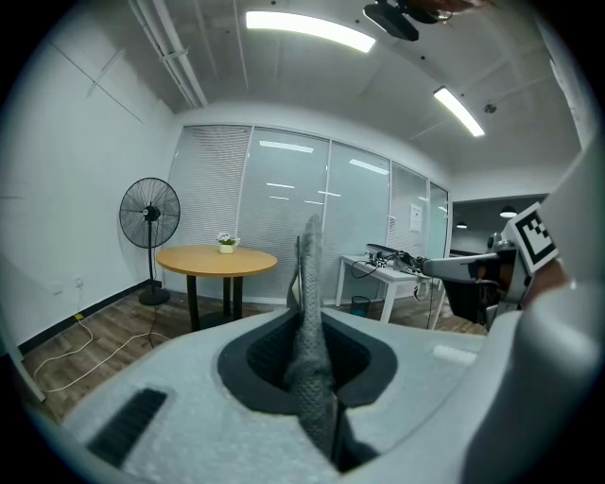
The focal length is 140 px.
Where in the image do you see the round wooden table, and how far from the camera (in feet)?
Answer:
(215, 260), 3.0 feet
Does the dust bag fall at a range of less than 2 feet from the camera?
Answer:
Not in the image
